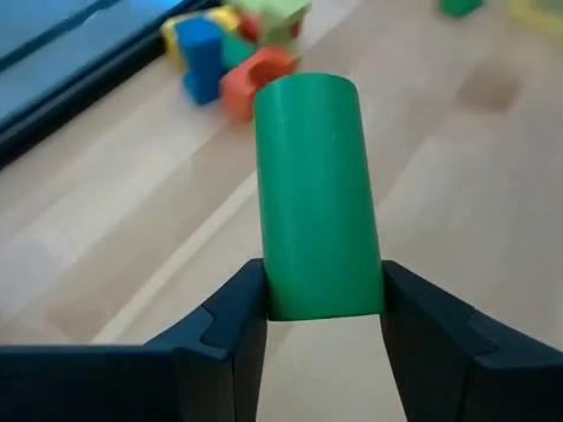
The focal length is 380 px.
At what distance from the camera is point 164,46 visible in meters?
0.35

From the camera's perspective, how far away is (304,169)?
9.2 centimetres

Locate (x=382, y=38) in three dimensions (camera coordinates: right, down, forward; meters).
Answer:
(0.103, -0.176, 0.388)

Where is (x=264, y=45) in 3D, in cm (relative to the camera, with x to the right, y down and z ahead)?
(-1.5, -14.4, 33.0)

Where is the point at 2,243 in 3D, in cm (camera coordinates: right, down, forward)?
(-18.8, 2.2, 25.1)

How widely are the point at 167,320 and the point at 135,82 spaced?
0.21 m

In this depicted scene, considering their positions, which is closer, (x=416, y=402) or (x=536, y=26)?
(x=416, y=402)

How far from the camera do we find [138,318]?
0.23m

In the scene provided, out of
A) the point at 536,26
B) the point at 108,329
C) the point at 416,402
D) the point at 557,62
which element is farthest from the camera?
the point at 536,26

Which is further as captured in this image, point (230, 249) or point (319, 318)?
point (230, 249)

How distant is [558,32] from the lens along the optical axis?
41.4 cm

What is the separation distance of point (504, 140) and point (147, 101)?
0.31 metres

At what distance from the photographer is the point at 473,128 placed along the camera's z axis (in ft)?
1.10

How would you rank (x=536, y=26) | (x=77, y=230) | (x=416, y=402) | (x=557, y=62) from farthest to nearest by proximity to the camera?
1. (x=536, y=26)
2. (x=557, y=62)
3. (x=77, y=230)
4. (x=416, y=402)

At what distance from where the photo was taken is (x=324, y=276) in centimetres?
8.6

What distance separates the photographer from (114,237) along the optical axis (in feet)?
0.85

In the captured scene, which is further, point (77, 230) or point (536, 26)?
point (536, 26)

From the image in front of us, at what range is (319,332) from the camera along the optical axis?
24.0cm

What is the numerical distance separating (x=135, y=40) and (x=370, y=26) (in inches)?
9.18

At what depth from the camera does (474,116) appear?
343mm

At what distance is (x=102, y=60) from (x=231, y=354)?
12.92 inches

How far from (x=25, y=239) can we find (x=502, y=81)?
0.43 meters

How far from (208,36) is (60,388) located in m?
0.29
